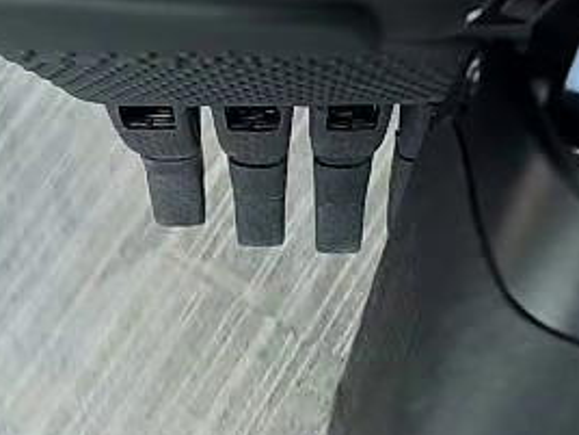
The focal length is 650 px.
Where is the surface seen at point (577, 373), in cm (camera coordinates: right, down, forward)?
(2.7, 1.5, 6.2)

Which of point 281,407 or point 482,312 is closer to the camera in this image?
point 482,312

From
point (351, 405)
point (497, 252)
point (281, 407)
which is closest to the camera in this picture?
point (497, 252)

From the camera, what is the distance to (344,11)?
2.50 inches

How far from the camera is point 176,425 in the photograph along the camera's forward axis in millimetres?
670

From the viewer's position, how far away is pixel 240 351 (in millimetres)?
679

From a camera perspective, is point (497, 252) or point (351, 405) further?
point (351, 405)

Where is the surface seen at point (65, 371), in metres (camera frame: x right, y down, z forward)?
(-0.234, 0.161, 0.695)

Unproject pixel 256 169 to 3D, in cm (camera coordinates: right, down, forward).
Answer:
(-0.8, -1.2, 16.0)

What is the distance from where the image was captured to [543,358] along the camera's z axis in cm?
6.2

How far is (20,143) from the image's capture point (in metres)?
0.76

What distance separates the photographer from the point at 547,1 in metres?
0.06

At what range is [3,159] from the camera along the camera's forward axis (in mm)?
755

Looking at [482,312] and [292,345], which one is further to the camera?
[292,345]

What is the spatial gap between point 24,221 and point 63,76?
701 mm

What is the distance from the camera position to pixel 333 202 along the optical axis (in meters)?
0.17

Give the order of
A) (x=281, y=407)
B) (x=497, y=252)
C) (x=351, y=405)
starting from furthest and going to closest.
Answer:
(x=281, y=407) → (x=351, y=405) → (x=497, y=252)

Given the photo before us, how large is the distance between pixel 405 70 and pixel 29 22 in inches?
1.71

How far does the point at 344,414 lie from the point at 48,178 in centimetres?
71.2

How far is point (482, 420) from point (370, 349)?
0.02 meters

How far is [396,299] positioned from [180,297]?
2.090ft

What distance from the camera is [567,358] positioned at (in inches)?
2.41

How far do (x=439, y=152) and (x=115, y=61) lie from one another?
41 mm
